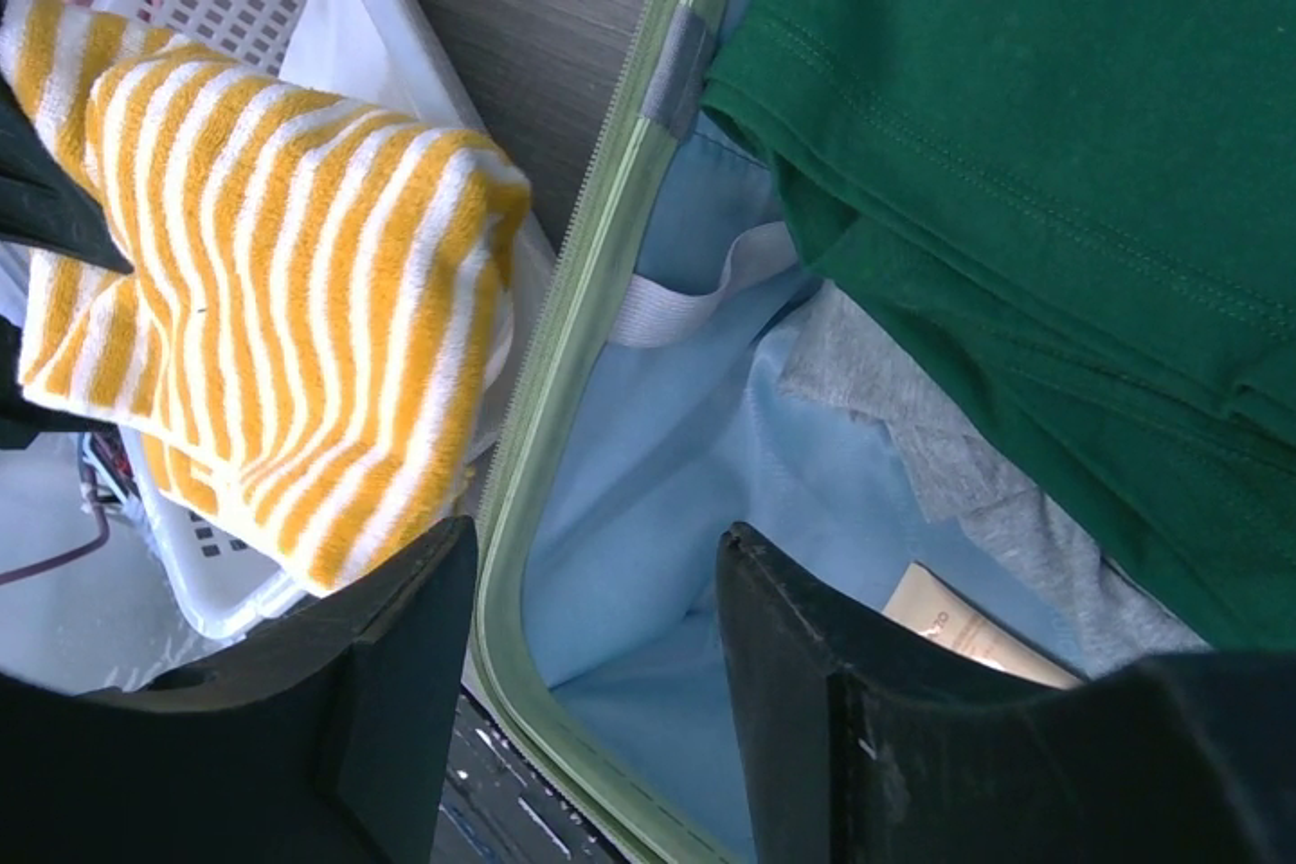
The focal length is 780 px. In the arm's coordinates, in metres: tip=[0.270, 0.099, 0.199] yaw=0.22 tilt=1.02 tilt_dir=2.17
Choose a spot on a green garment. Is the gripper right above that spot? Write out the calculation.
Green garment: at (1079, 171)
Where the gripper would land: (834, 502)
Gap right in the picture ≈ 0.083 m
Gap up in the picture ≈ 0.087 m
Picture right, in the arm's axes = (cos(yaw), sin(yaw)) = (cos(0.22), sin(0.22)) = (0.976, 0.218)
Picture up, in the arm's axes = (-sin(yaw), cos(yaw)) = (-0.218, 0.976)
Move = gap right × picture right + gap up × picture up = 0.083 × (0.976, 0.218) + 0.087 × (-0.218, 0.976) = (0.062, 0.103) m
Target = tip + move = (0.270, 0.099) + (0.062, 0.103) = (0.332, 0.202) m
Length of the move = √(0.062² + 0.103²) = 0.120 m
Lined up (within 0.02 m)? 0.120 ≥ 0.02, so no
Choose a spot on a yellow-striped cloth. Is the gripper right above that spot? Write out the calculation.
Yellow-striped cloth: at (315, 216)
Where the gripper would land: (834, 502)
Gap right in the picture ≈ -0.111 m
Gap up in the picture ≈ 0.087 m
Picture right, in the arm's axes = (cos(yaw), sin(yaw)) = (cos(0.22), sin(0.22)) = (0.976, 0.218)
Picture up, in the arm's axes = (-sin(yaw), cos(yaw)) = (-0.218, 0.976)
Move = gap right × picture right + gap up × picture up = -0.111 × (0.976, 0.218) + 0.087 × (-0.218, 0.976) = (-0.127, 0.061) m
Target = tip + move = (0.270, 0.099) + (-0.127, 0.061) = (0.143, 0.160) m
Length of the move = √((-0.127)² + 0.061²) = 0.141 m
Lined up (within 0.02 m)? 0.141 ≥ 0.02, so no
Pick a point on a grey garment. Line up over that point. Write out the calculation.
Grey garment: at (852, 369)
Where the gripper would land: (834, 502)
Gap right in the picture ≈ 0.017 m
Gap up in the picture ≈ 0.045 m
Picture right, in the arm's axes = (cos(yaw), sin(yaw)) = (cos(0.22), sin(0.22)) = (0.976, 0.218)
Picture up, in the arm's axes = (-sin(yaw), cos(yaw)) = (-0.218, 0.976)
Move = gap right × picture right + gap up × picture up = 0.017 × (0.976, 0.218) + 0.045 × (-0.218, 0.976) = (0.007, 0.048) m
Target = tip + move = (0.270, 0.099) + (0.007, 0.048) = (0.277, 0.147) m
Length of the move = √(0.007² + 0.048²) = 0.049 m
Lined up before the move (within 0.02 m)? 0.049 ≥ 0.02, so no
